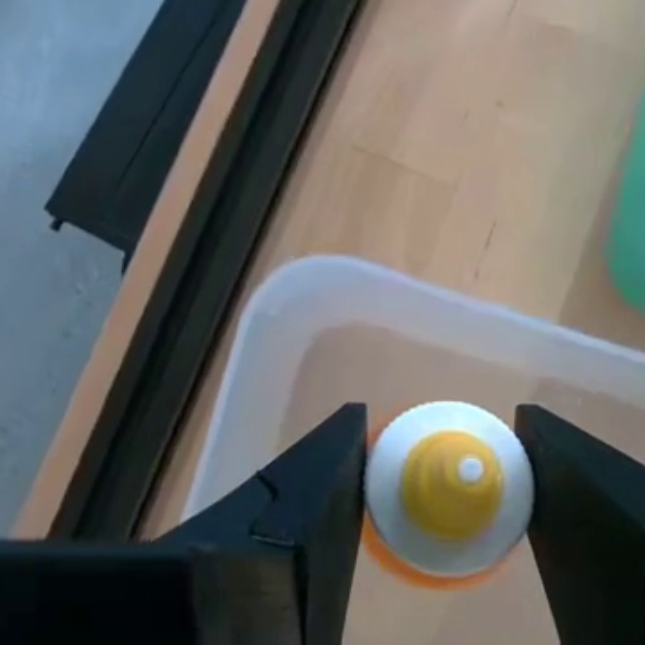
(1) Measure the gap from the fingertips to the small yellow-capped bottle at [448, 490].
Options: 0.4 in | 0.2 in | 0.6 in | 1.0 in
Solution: 1.0 in
